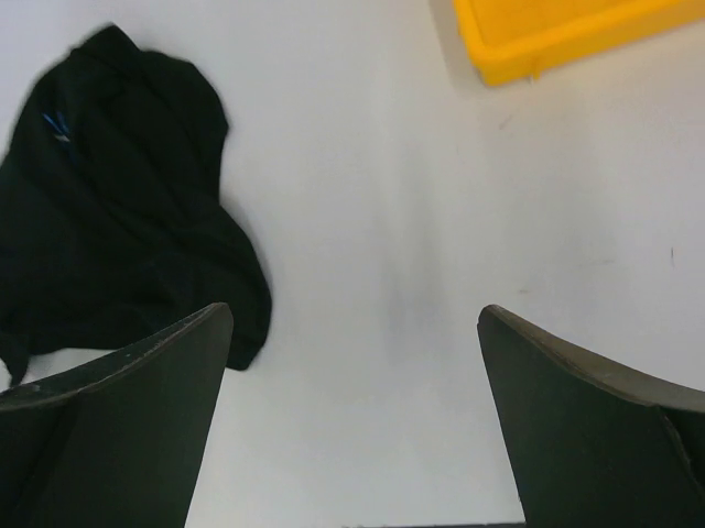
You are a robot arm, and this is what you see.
Query: how far is the cloth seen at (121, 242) away from the gripper tips
I need it in cm.
Result: 31.8 cm.
Query: The yellow tray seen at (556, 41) sideways from the fingers: how far in cm?
Result: Right: 13.6 cm.
